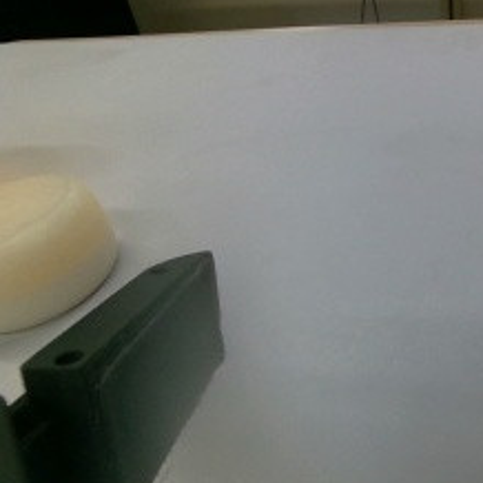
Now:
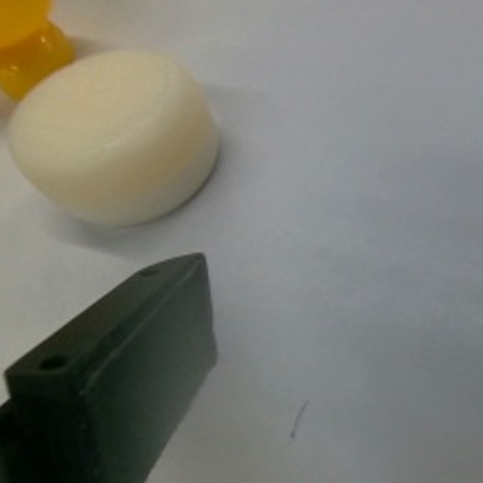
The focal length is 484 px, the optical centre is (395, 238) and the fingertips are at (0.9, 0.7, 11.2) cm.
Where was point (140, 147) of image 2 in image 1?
[30, 246]
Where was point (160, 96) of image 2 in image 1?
[56, 204]
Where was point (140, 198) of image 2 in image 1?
[28, 296]
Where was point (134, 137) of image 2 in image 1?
[25, 238]
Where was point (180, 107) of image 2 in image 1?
[76, 212]
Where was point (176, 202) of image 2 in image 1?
[66, 306]
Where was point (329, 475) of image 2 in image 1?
out of view
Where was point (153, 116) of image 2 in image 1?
[47, 220]
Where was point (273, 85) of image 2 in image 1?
[176, 203]
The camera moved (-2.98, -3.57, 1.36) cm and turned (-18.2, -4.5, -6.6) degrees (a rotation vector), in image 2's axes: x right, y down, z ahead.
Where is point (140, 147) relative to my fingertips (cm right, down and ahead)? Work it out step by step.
Same point in image 1: (30, 246)
Lens distortion: small
With the camera's turn undone = (30, 246) rotated by (18.2, 4.5, 6.6) degrees = (78, 51)
Parallax in y = 51 - 147 = -96 px
Pixels from centre = 51 - 238 = -187 px
Depth = (focal length * move down - pixels from centre * move ahead) / parallax = (484 * (-3.57) - (-187) * 1.36) / (-96) = (-1727.88 - (-254.32)) / (-96) = -1473.56 / (-96) = 15.3 cm
Right of the camera = (x - centre x) * depth / focal length = (140 - 395) * 15.3 / 484 = -8.1 cm
Down from the camera = (y - centre y) * depth / focal length = (147 - 238) * 15.3 / 484 = -2.9 cm
From the fingertips = (right, down, depth) - fingertips = (-8.1, -2.9, 15.3) - (0.9, 0.7, 11.2) = (-9.0, -3.6, 4.1) cm
Is that point where the fingertips would close? no
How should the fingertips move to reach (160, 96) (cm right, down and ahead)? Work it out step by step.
Same point in image 1: (56, 204)
Lens distortion: small
With the camera's turn undone = (56, 204) rotated by (18.2, 4.5, 6.6) degrees = (99, 7)
Parallax in y = 7 - 96 = -89 px
Pixels from centre = 7 - 238 = -231 px
Depth = (focal length * move down - pixels from centre * move ahead) / parallax = (484 * (-3.57) - (-231) * 1.36) / (-89) = (-1727.88 - (-314.16)) / (-89) = -1413.72 / (-89) = 15.9 cm
Right of the camera = (x - centre x) * depth / focal length = (160 - 395) * 15.9 / 484 = -7.7 cm
Down from the camera = (y - centre y) * depth / focal length = (96 - 238) * 15.9 / 484 = -4.7 cm
From the fingertips = (right, down, depth) - fingertips = (-7.7, -4.7, 15.9) - (0.9, 0.7, 11.2) = (-8.6, -5.4, 4.7) cm
Is that point where the fingertips would close? no
